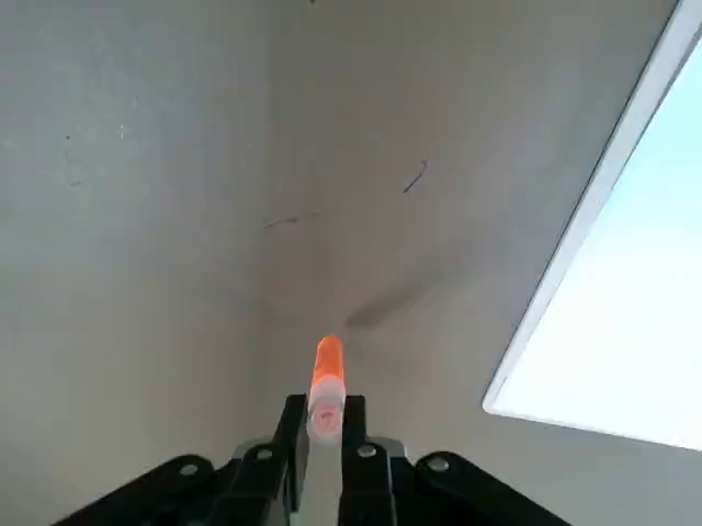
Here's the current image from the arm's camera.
* **the point at <87, 483> rearward offset from the point at <87, 113>:** 19.9 cm
* **lens-to-point at <176, 467> distance:** 10.1 cm
* **Distance (the point at <87, 113>, the point at <59, 100>):** 1.4 cm
